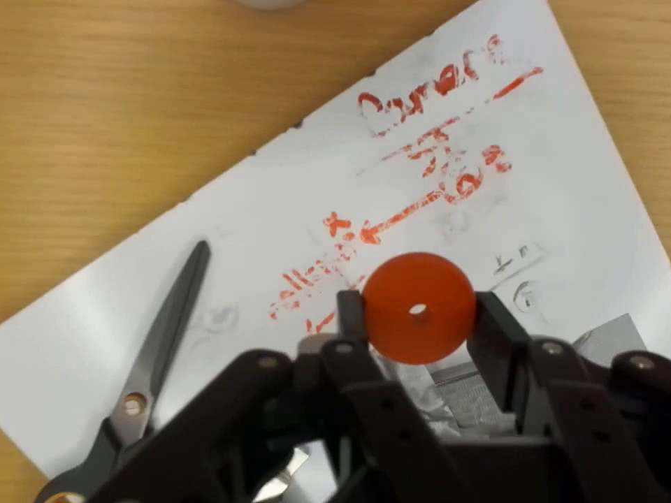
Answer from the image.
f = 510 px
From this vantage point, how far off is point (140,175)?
216 millimeters.
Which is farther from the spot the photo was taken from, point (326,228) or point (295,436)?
Point (326,228).
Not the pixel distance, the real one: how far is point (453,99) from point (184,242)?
125 millimeters.
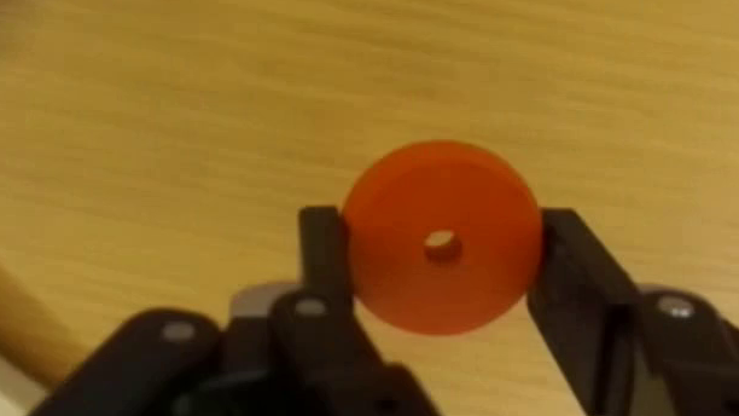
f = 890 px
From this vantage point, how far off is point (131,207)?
210 millimeters.
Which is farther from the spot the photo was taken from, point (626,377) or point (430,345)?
Point (430,345).
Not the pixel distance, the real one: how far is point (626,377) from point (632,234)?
90 millimeters.
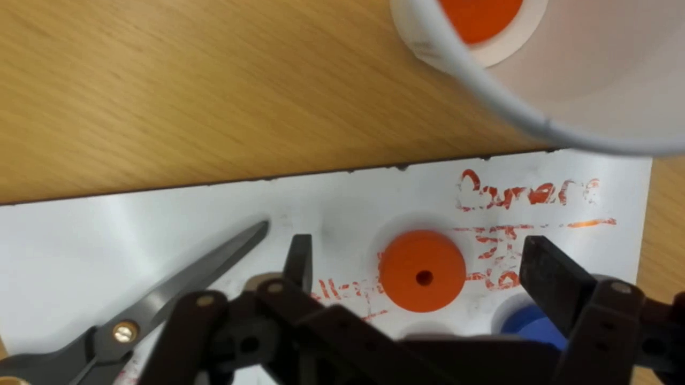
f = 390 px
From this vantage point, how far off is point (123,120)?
166 millimeters.
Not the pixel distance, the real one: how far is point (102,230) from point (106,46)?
78 millimeters.
